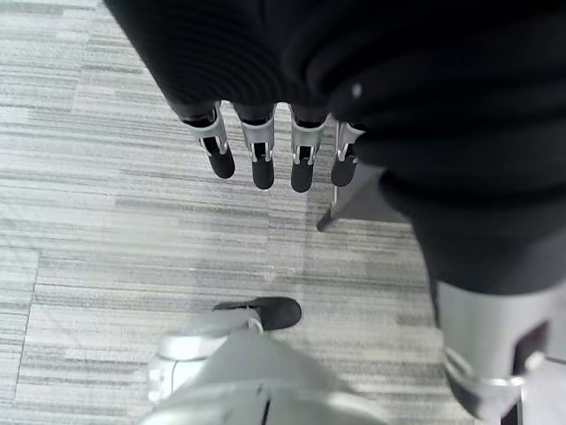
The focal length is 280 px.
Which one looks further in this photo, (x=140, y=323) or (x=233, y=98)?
(x=140, y=323)

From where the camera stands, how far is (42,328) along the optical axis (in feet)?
1.748

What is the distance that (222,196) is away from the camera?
0.597 meters

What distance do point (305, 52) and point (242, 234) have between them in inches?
21.07

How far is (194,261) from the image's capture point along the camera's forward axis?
57.1cm

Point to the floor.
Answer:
(107, 222)

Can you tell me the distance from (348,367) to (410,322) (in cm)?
16.0

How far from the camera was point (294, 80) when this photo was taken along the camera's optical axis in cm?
7.6

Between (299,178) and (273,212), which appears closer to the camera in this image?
(299,178)

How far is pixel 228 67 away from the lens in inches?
2.94

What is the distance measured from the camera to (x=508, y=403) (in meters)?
0.109

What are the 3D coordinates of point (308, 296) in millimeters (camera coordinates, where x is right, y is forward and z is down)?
(39, 573, 139)

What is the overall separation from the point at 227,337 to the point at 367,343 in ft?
1.329

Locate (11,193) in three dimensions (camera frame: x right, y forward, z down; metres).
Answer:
(-0.579, 0.569, -0.075)

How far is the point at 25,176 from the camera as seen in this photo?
0.577 metres

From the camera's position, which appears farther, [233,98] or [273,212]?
[273,212]

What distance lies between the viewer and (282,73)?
2.99 inches
